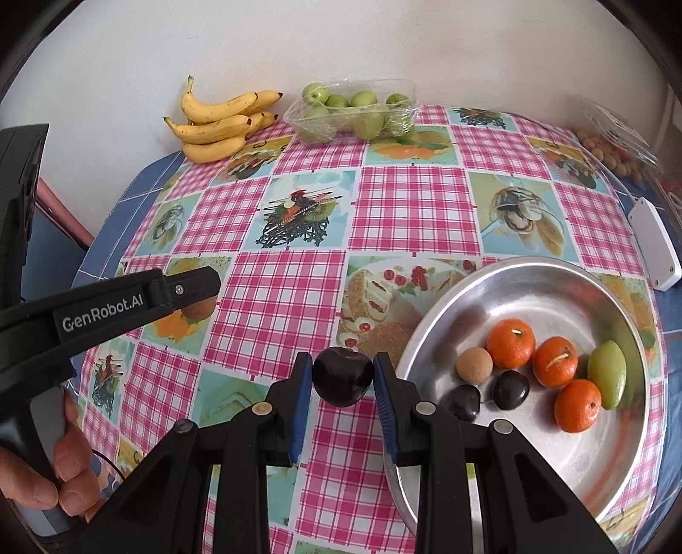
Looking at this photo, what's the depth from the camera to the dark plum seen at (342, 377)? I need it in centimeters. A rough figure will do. 11 cm
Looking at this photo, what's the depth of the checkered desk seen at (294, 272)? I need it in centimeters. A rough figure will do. 24 cm
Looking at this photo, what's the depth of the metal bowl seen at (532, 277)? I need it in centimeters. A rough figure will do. 16 cm
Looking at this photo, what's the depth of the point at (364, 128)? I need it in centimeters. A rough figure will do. 29 cm
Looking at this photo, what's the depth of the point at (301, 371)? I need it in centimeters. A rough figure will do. 10 cm
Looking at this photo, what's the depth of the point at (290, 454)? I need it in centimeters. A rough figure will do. 7 cm
